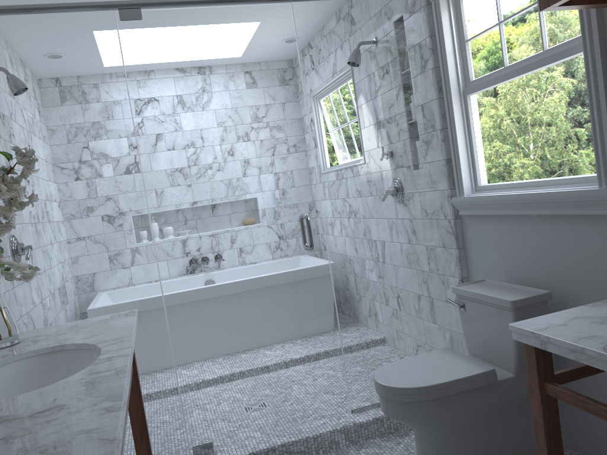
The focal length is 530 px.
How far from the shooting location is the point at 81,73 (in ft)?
23.1

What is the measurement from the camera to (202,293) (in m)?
5.48

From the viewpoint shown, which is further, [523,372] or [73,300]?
[73,300]

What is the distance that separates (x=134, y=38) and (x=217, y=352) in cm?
449

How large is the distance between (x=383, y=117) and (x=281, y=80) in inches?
79.5

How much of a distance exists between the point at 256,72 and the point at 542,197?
19.7 feet

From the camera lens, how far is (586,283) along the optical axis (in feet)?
6.75

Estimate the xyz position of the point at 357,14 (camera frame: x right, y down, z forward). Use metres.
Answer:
(0.70, -2.79, 6.87)

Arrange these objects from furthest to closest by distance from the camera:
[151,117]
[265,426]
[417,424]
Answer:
1. [151,117]
2. [265,426]
3. [417,424]

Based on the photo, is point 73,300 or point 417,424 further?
point 73,300

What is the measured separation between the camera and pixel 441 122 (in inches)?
110

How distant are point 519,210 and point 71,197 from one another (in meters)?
5.70

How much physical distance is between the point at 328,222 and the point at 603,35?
4951 millimetres

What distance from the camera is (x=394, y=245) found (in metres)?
5.67

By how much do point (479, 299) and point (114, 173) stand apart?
5472 mm

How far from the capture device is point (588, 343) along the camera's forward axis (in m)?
1.40

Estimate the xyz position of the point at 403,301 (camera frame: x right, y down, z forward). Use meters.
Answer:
(1.05, 0.78, 5.52)

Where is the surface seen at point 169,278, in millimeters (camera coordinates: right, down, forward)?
(-1588, 602, 6246)

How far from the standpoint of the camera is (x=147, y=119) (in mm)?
6952

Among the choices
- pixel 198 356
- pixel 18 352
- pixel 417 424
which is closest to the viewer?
pixel 18 352

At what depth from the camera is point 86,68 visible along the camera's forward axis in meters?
6.96

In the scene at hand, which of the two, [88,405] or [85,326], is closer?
[88,405]

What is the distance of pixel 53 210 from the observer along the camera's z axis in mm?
6151
